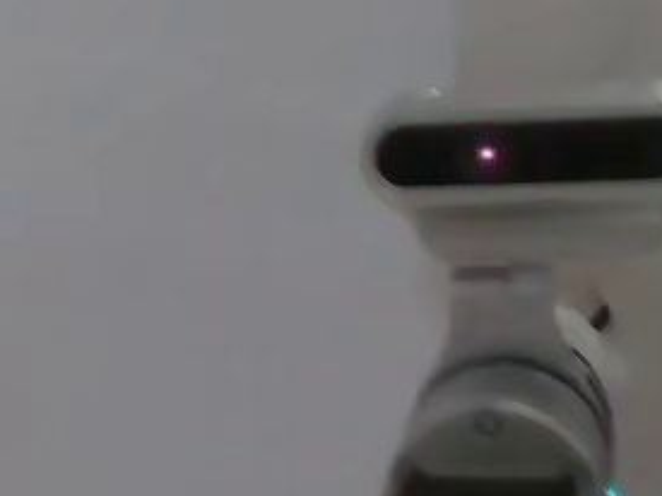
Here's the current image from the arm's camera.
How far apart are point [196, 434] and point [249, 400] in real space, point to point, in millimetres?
36 mm
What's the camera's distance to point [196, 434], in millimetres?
863 mm
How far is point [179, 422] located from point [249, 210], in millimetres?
130 mm
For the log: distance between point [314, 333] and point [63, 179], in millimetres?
171 mm
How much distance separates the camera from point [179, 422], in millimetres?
862 mm
